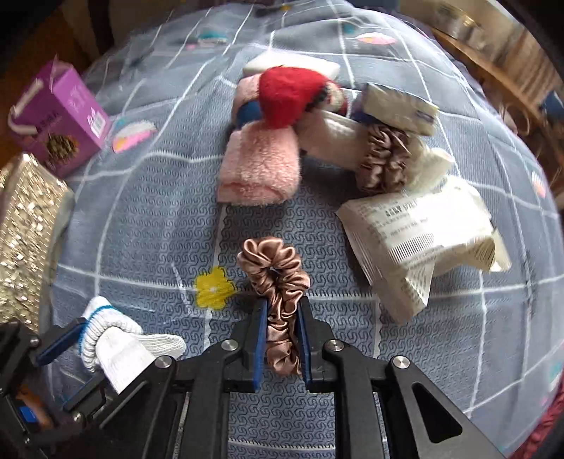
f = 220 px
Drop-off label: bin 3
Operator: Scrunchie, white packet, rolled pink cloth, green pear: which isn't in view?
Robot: Pear
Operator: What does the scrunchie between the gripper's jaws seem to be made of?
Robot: It seems to be made of shiny satin fabric.
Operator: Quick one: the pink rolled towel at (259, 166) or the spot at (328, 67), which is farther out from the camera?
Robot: spot at (328, 67)
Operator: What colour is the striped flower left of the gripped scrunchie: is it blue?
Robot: Yellow
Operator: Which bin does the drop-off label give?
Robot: The drop-off label gives bin 3.
